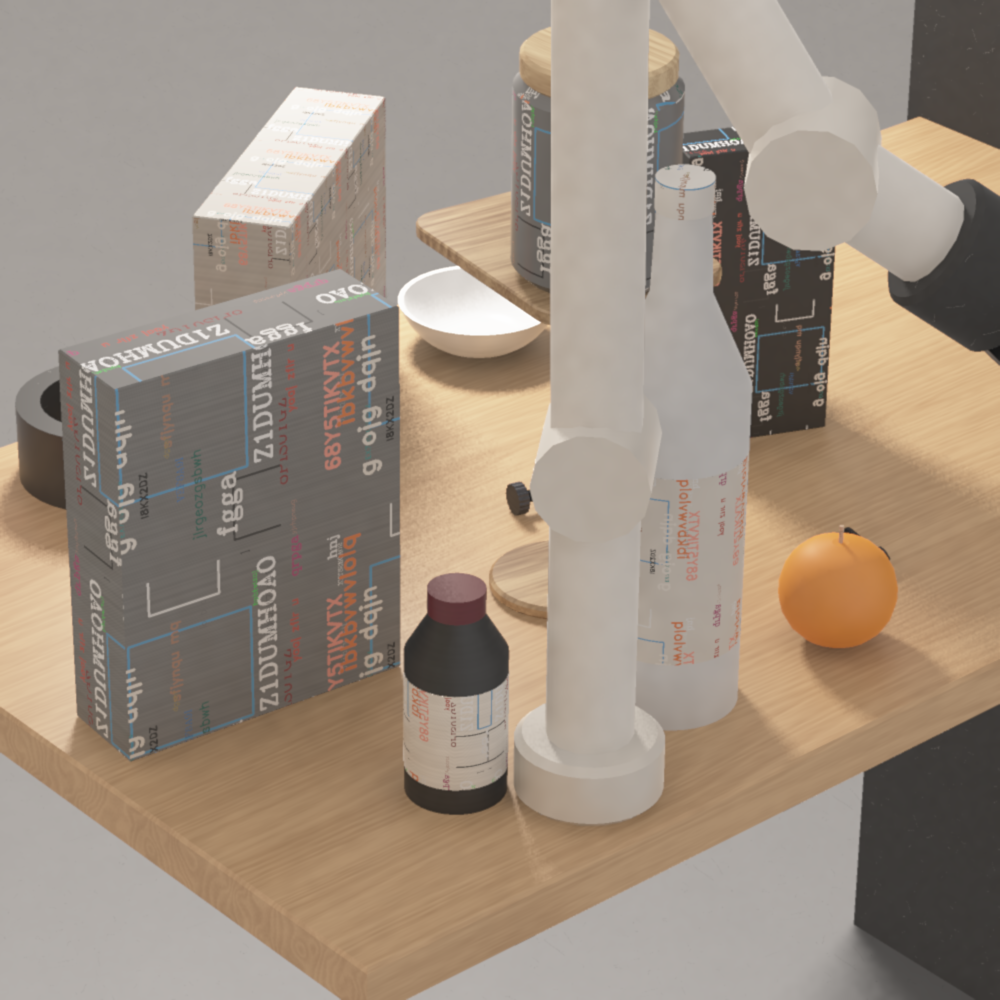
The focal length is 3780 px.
Question: How much distance separates the camera from the bottle seen at (456, 701)? Use meters.
Answer: ~1.89 metres

Question: How far away does the box seen at (232, 509) sit from the point where this was shot? Use meters.
Answer: ~1.93 metres

Question: i need the depth for the point at (22, 298)
Use meters.
Answer: ~4.09 metres

Question: depth from camera for the point at (763, 659)
Use meters.
Answer: ~2.06 metres

Question: In the actual world, the bowl seen at (465, 315) is how far from the bottle seen at (456, 701)? Use meters.
Answer: ~0.57 metres

Question: How far does the point at (358, 179) lie from the point of view of this shot? Use meters.
Answer: ~2.27 metres

Question: Camera-to-bowl seen at (465, 315) range? Use meters.
Answer: ~2.42 metres

Question: Taking the point at (679, 625) as the reference, how far behind it is the point at (508, 458) in depth? Use meters.
Answer: ~0.30 metres

